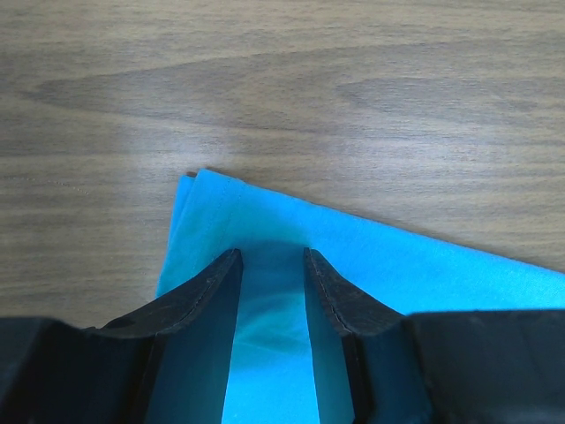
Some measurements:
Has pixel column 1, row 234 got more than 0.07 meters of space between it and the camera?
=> Yes.
